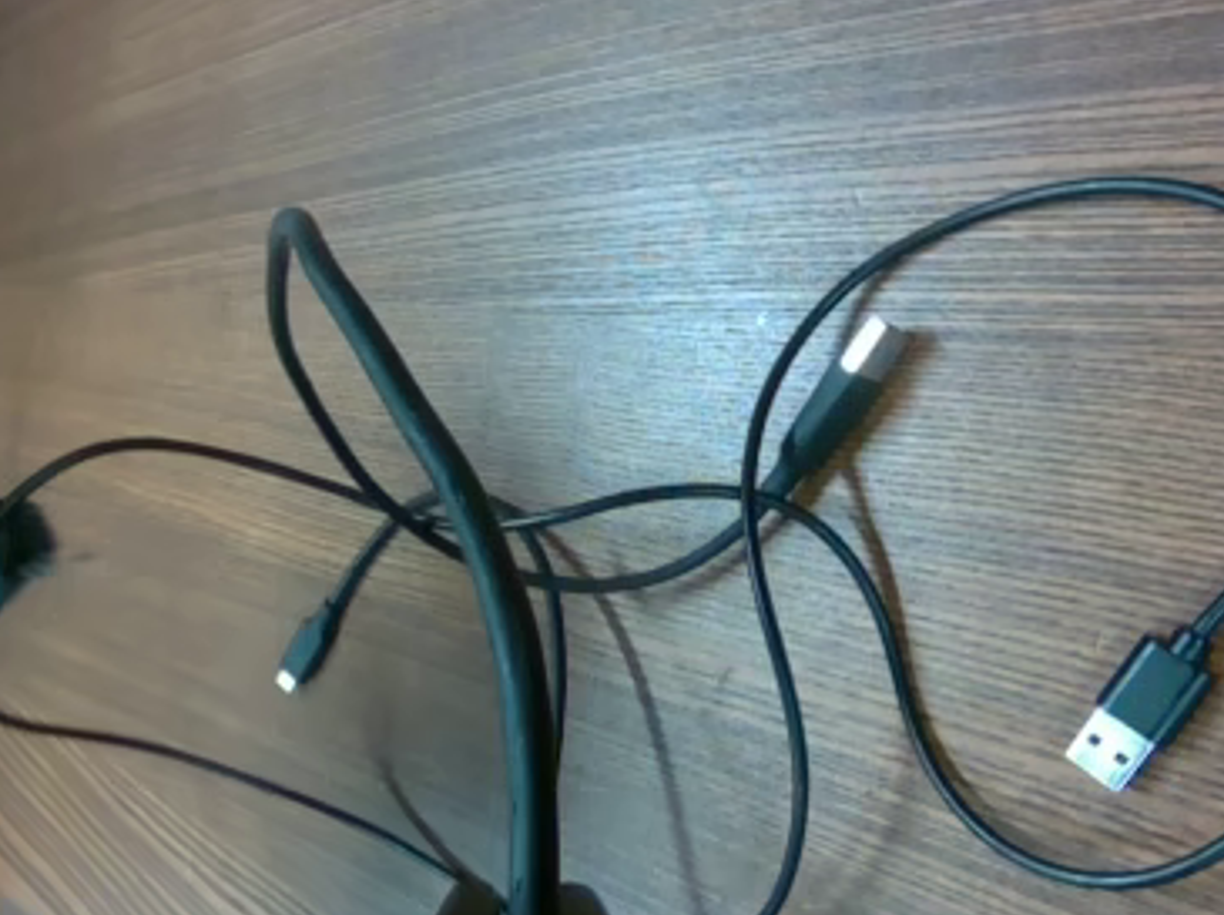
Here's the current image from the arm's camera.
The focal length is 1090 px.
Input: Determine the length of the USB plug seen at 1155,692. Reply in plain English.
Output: I'd guess 3.4 centimetres.
